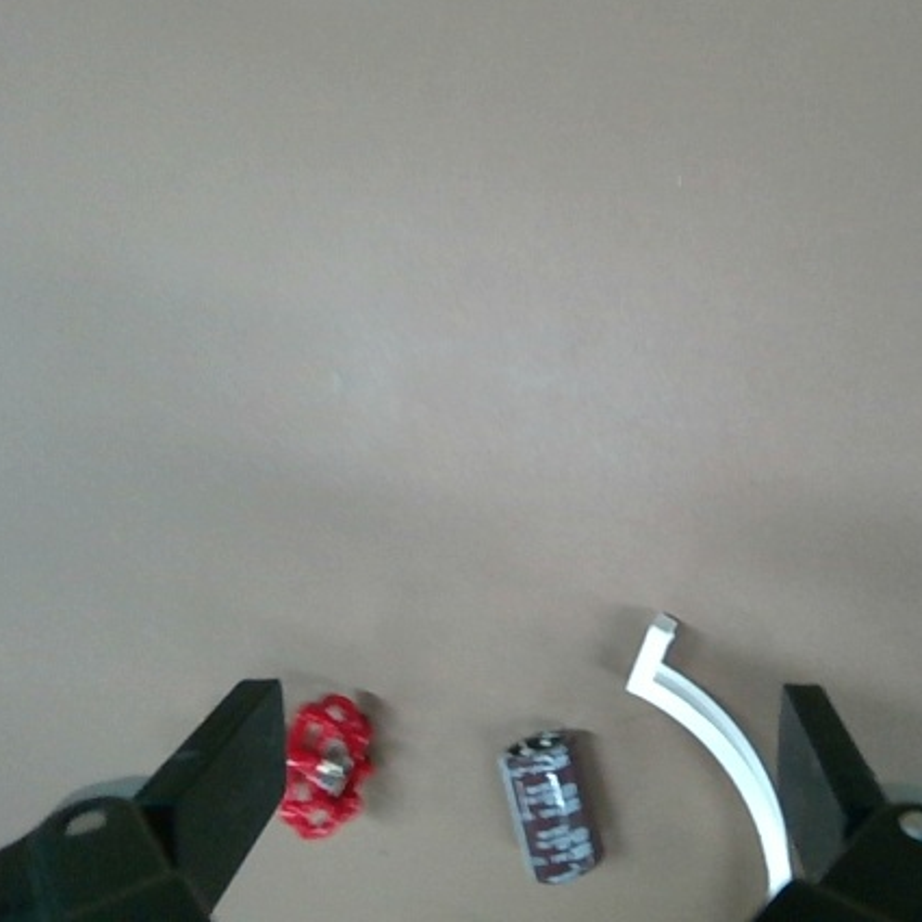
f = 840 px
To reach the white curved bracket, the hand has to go right.
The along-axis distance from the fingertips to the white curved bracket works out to 13.9 cm.
